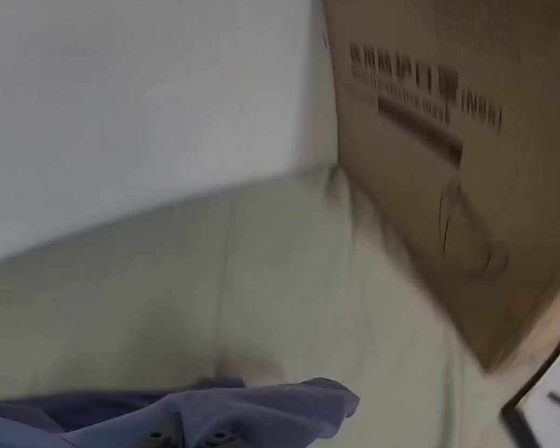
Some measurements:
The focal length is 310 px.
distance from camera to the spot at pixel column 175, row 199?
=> 703 millimeters
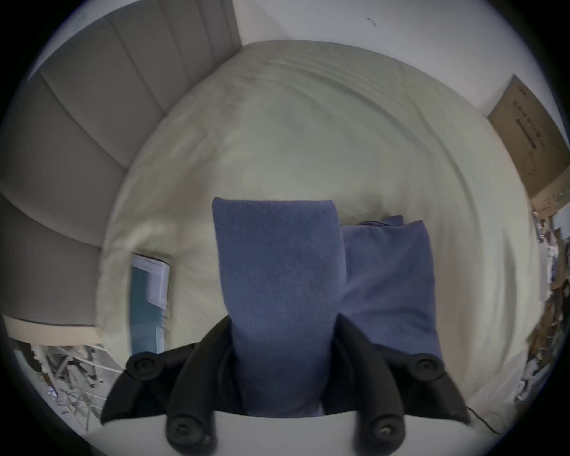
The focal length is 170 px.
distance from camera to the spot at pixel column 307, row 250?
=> 73 millimeters
